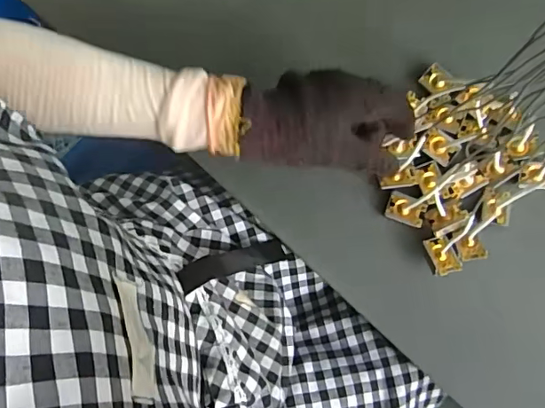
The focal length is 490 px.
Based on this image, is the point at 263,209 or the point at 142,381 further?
the point at 263,209

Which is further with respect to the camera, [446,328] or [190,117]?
[446,328]

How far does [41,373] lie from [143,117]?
8.92 inches

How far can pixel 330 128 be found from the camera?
0.38 metres

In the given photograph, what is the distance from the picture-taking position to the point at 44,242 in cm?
22.3

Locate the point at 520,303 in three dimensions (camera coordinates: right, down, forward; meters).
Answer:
(0.224, 0.090, 0.447)

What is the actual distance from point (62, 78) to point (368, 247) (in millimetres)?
310

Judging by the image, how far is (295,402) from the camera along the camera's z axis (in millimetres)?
492

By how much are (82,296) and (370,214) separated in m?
0.33

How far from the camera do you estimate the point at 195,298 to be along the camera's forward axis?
40.8 cm

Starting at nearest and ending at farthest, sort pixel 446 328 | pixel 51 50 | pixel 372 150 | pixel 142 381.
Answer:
pixel 142 381 → pixel 51 50 → pixel 372 150 → pixel 446 328

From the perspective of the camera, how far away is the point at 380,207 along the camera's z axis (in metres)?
0.49

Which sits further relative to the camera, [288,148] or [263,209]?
[263,209]

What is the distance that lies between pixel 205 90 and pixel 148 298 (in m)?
0.17

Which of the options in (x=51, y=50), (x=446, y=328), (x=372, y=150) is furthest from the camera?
(x=446, y=328)

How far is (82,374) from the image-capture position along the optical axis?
0.20 m

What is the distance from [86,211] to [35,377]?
0.10m

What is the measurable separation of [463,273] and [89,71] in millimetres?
371

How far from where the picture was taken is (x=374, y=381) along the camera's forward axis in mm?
526

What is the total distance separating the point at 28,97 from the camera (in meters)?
0.36

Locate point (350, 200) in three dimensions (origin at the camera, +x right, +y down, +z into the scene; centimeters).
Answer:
(7.8, -0.3, 49.7)

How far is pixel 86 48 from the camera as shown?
0.37m

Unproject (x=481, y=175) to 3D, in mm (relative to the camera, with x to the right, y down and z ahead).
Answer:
(201, -28, 475)
